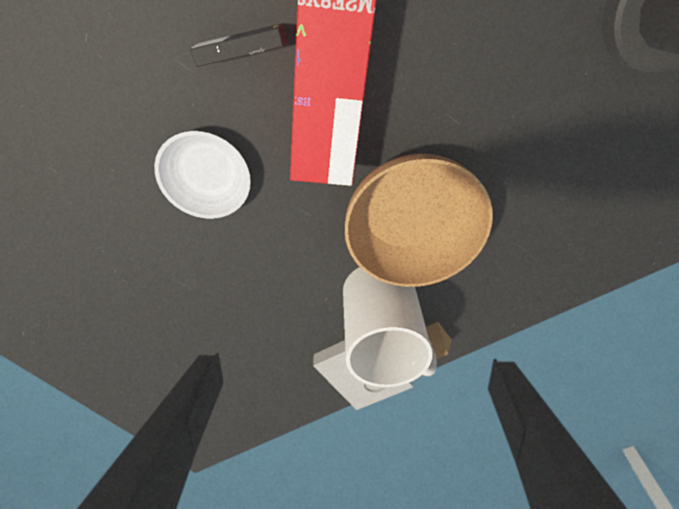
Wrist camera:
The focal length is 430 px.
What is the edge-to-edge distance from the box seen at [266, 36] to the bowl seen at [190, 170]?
2.0 inches.
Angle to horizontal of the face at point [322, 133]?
0 deg.
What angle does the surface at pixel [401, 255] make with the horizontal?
52 deg.
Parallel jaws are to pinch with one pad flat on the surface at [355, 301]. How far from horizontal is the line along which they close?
0 deg.
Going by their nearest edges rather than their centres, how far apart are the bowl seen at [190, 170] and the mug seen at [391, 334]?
5.4 inches.
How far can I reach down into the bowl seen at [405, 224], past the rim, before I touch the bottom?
1.6 inches.
